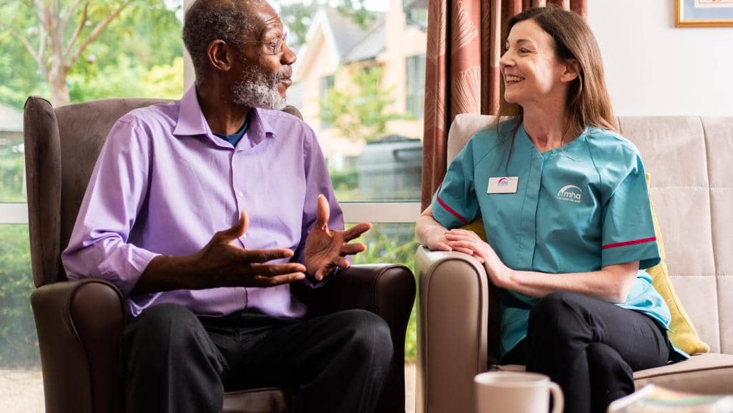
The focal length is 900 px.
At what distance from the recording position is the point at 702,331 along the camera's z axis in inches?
93.7

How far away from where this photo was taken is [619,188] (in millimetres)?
2064

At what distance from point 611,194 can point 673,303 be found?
0.33 m

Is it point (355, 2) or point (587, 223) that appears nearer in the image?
point (587, 223)

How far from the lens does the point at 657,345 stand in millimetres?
1968

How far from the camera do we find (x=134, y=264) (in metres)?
1.90

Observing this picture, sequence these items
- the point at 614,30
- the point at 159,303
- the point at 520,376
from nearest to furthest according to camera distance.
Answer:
1. the point at 520,376
2. the point at 159,303
3. the point at 614,30

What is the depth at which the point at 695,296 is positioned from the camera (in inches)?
94.3

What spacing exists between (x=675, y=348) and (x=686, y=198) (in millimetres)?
536

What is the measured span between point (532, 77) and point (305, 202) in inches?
25.1

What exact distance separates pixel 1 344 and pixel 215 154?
142 cm

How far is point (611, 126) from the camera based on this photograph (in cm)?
222

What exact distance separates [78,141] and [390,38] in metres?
1.16

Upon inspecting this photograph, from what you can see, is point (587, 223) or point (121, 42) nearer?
point (587, 223)

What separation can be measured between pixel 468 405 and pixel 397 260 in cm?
125

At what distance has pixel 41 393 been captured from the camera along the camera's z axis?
3087 millimetres

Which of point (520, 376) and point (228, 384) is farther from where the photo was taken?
point (228, 384)

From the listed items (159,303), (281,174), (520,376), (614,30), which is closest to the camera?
(520,376)

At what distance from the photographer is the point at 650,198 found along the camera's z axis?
2.14 meters

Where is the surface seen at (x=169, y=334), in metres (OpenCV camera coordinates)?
(-0.37, 0.24, 1.69)

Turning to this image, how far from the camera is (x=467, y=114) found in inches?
101

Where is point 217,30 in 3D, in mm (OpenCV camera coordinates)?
(-363, -429, 2180)

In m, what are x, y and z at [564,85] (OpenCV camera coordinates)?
(0.49, -0.30, 2.18)
